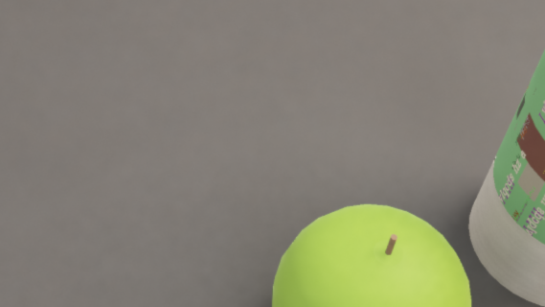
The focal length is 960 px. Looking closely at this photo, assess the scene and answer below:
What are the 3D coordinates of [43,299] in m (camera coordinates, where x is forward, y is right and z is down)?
(0.407, -0.099, 0.063)

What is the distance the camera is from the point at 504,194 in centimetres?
41.4

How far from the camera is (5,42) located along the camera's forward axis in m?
0.501

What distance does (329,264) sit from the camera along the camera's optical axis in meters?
0.355

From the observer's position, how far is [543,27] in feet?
1.814

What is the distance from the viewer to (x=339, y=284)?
350 mm

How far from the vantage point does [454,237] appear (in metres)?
0.452

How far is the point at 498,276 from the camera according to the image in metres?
0.437

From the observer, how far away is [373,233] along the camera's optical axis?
14.21 inches

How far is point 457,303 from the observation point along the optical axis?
1.176 feet
